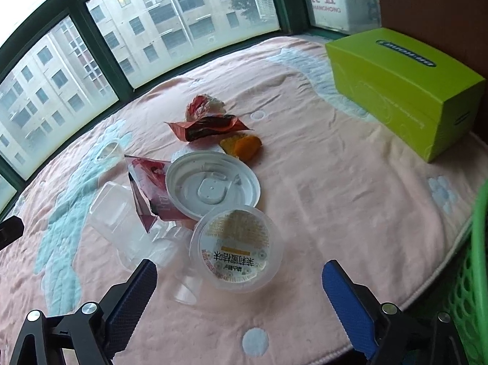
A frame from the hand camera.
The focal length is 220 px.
For someone facing the camera, would it be right to tell them the pink wrapper seen at <151, 192> is on their left compared to the sealed jelly cup?
No.
If the two objects were slid sideways until they lined up along the camera's line of sight, which would be blocked from view, the red wrapper seen at <207, 127> or the sealed jelly cup?
The red wrapper.
